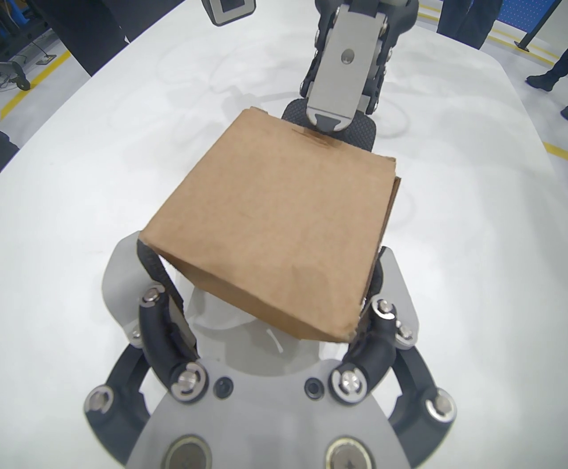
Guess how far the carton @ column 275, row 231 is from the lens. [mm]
81 mm.
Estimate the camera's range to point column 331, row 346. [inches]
5.3 in.
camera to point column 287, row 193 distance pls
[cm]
9.0 cm.
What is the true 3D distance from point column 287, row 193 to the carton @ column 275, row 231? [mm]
19 mm.
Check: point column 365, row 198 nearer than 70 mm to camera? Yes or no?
No.
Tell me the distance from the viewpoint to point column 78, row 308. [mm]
131 mm.
